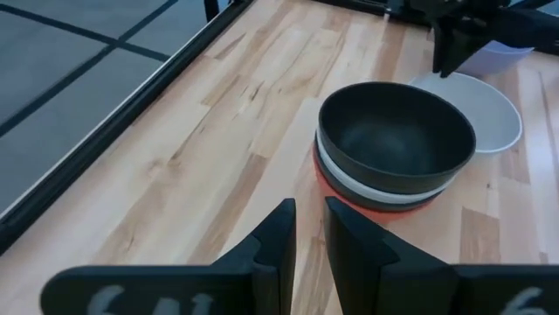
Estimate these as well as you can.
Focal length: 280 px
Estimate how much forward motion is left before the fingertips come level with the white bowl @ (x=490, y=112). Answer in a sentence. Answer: For the fingertips to be even with the white bowl @ (x=490, y=112), the arm must advance 29.5 cm.
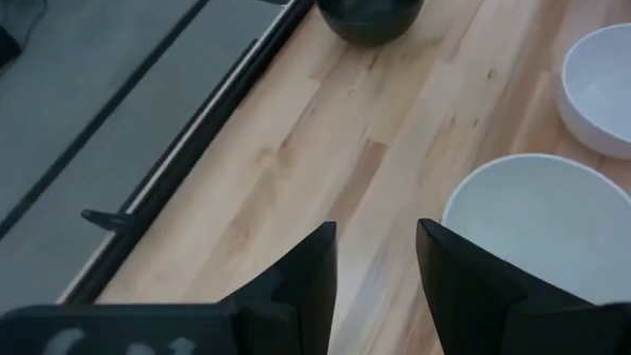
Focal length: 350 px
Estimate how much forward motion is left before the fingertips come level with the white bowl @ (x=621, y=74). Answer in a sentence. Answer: For the fingertips to be even with the white bowl @ (x=621, y=74), the arm must advance 31.5 cm.
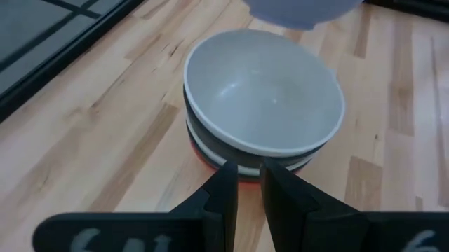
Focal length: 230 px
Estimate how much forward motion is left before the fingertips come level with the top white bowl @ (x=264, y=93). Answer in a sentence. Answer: For the fingertips to be even with the top white bowl @ (x=264, y=93), the arm must advance 15.8 cm.
